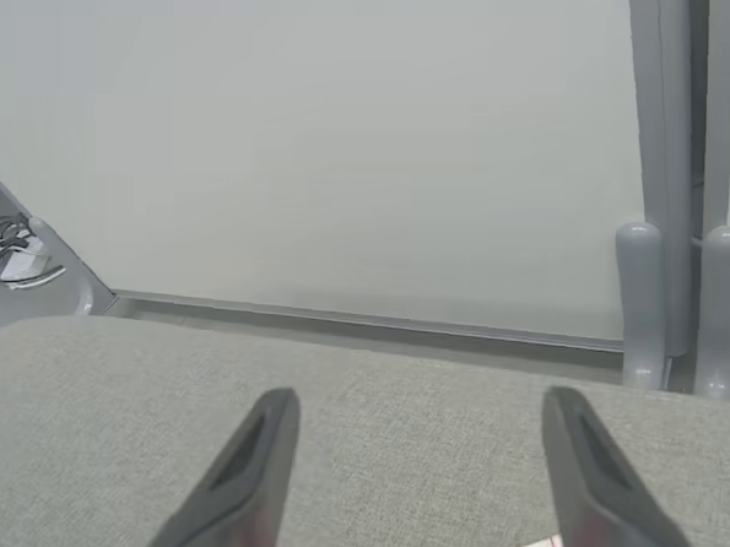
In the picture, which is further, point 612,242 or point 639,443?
point 612,242

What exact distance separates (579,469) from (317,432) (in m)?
0.236

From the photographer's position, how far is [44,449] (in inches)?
14.62

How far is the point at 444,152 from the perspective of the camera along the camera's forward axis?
55.7cm

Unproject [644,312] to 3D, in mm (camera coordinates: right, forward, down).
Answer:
(259, 540, 35)

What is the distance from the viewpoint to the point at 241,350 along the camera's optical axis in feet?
1.283

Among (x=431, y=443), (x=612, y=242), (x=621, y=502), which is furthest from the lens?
(x=612, y=242)

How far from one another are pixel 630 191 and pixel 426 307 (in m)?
0.297

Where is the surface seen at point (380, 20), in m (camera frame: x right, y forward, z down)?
(0.014, 0.500, -0.196)

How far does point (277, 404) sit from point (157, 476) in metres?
0.253

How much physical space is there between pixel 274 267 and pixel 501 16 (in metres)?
0.473

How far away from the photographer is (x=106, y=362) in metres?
0.433

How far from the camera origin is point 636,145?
464 millimetres

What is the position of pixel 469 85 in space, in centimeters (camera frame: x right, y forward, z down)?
(8.4, 50.0, -14.9)

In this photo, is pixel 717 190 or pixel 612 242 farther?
pixel 612 242

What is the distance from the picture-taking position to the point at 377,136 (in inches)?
22.94

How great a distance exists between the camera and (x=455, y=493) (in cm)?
24.6

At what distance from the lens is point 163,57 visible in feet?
2.110

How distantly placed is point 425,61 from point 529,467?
0.362 meters

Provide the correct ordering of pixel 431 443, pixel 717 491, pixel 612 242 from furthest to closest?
pixel 612 242, pixel 431 443, pixel 717 491

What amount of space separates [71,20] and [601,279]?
0.594m

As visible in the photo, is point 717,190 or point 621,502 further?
point 717,190

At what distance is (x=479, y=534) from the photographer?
0.742ft
